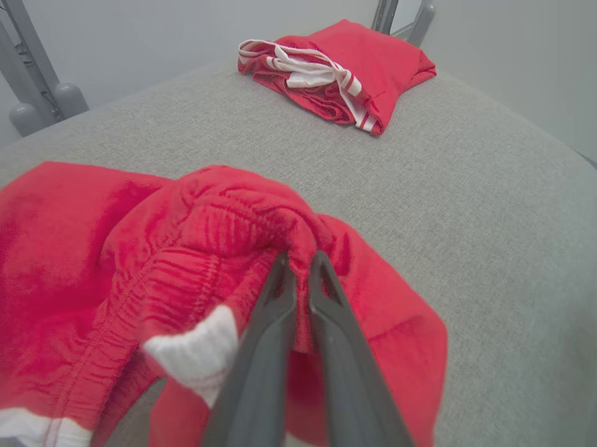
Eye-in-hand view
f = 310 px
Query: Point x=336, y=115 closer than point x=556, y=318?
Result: no
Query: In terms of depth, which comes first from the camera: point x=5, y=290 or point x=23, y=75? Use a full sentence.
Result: Of point x=5, y=290 and point x=23, y=75, the camera is closer to point x=5, y=290.
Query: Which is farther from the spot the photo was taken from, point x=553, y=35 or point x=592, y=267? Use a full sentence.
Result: Between point x=553, y=35 and point x=592, y=267, the greater distance from the camera belongs to point x=553, y=35.
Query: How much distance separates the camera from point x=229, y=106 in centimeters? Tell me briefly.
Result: The scene depth at point x=229, y=106 is 30.5 cm.
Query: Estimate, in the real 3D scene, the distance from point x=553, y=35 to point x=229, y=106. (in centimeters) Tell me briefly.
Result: Between point x=553, y=35 and point x=229, y=106, the distance is 90.2 cm.
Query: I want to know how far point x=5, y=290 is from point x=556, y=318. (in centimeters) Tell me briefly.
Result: The straight-line distance between point x=5, y=290 and point x=556, y=318 is 33.4 cm.
